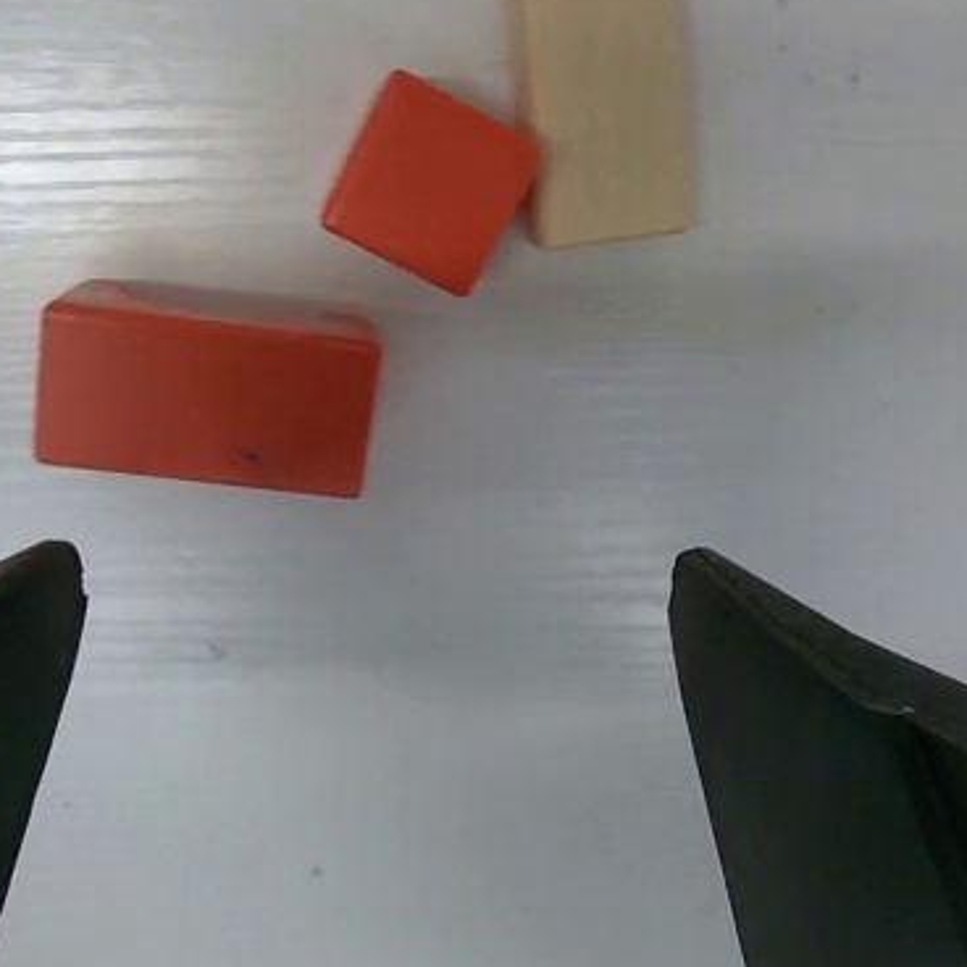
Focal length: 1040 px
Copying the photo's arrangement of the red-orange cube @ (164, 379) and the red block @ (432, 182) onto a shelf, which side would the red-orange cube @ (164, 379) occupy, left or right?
left

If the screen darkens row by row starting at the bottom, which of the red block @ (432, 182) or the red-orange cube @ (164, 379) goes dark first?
the red-orange cube

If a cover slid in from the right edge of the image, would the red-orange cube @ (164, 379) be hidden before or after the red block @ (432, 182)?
after

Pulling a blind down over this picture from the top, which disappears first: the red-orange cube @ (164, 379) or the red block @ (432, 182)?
the red block

